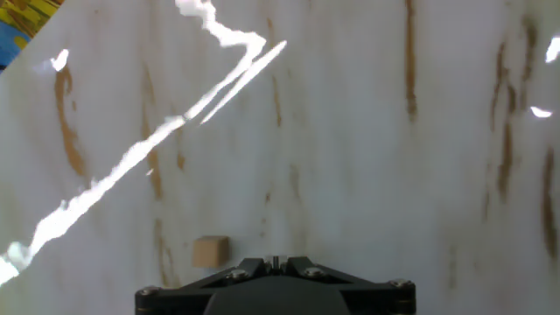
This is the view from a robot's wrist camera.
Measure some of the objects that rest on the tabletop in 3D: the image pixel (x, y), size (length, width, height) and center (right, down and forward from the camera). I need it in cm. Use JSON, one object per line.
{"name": "small wooden cube", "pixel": [208, 251], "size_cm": [2.1, 1.9, 2.1], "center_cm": [-4.9, 6.7, 28.8]}

